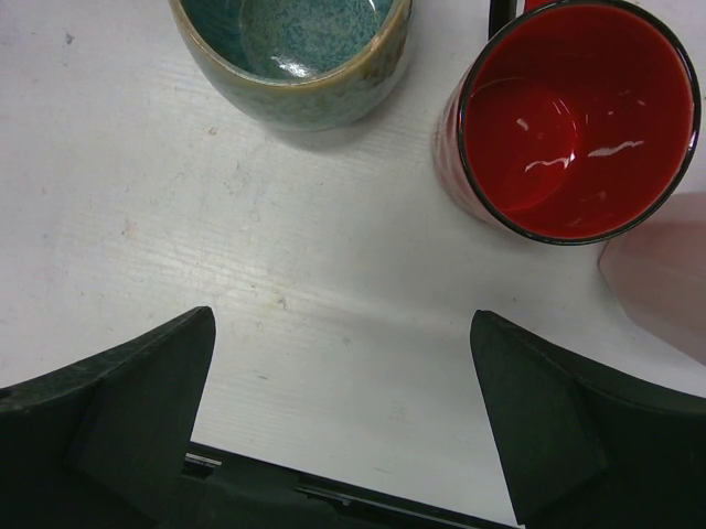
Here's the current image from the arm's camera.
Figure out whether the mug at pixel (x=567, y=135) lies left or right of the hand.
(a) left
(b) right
b
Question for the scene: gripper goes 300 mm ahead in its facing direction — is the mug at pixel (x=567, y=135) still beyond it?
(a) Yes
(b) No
b
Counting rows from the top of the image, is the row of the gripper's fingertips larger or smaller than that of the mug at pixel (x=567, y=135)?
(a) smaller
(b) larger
b
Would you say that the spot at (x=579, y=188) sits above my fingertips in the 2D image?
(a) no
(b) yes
b
